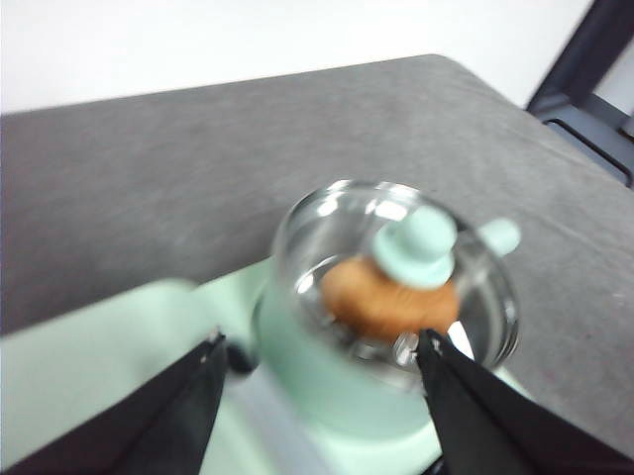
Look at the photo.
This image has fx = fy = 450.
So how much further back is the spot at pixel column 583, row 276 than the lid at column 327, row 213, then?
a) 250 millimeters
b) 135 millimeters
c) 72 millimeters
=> a) 250 millimeters
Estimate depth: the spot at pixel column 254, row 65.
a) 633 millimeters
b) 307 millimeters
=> a) 633 millimeters
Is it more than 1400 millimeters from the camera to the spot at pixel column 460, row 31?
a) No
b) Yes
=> a) No
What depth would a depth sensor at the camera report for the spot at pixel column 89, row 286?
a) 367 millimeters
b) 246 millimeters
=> a) 367 millimeters
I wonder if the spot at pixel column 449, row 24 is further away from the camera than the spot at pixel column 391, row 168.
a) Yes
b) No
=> a) Yes
